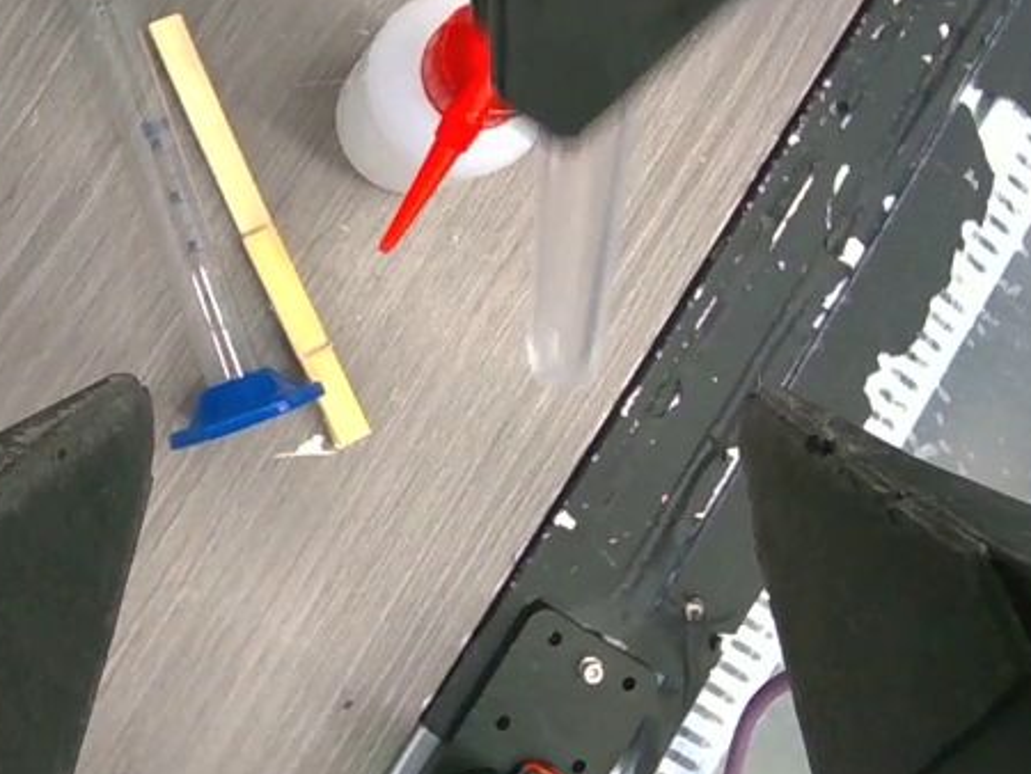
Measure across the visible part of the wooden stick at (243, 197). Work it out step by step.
Physical size ≈ 17.5 cm
Opposite edges: (161, 18), (354, 441)
Apparent size = √((354 − 161)² + (441 − 18)²) = 465 px
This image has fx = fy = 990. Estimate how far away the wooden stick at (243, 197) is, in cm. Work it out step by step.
Depth = focal length × physical size ÷ apparent size = 990 × 17.5 ÷ 465 = 37.3 cm
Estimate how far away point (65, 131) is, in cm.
37.0
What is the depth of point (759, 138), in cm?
43.7
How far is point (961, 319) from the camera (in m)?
0.461
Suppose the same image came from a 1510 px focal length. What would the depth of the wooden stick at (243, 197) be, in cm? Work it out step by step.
Depth = focal length × physical size ÷ apparent size = 1510 × 17.5 ÷ 465 = 56.8 cm
